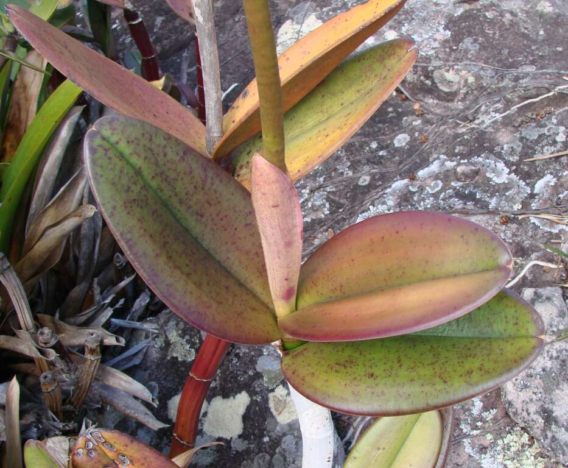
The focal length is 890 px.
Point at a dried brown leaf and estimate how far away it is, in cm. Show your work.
Position in the image: (51, 164)
Endpoints: (27, 236), (77, 106)
Size in pixels = √((77 − 27)² + (236 − 106)²) = 139 px
Real size ≈ 8.6 cm
Depth = focal length × real size ÷ size in pixels = 890 × 8.6 ÷ 139 = 55.1 cm
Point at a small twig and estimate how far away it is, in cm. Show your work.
Position in the image: (528, 268)
Endpoints: (505, 285), (559, 265)
Size in pixels = √((559 − 505)² + (285 − 265)²) = 58 px
Real size ≈ 3.6 cm
Depth = focal length × real size ÷ size in pixels = 890 × 3.6 ÷ 58 = 55.2 cm
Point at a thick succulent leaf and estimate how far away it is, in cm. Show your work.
Position in the image: (420, 363)
Endpoints: (296, 389), (543, 332)
Size in pixels = √((543 − 296)² + (389 − 332)²) = 253 px
Real size ≈ 10.7 cm
Depth = focal length × real size ÷ size in pixels = 890 × 10.7 ÷ 253 = 37.6 cm
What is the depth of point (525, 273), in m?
0.57
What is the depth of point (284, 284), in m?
0.39
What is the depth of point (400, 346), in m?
0.38
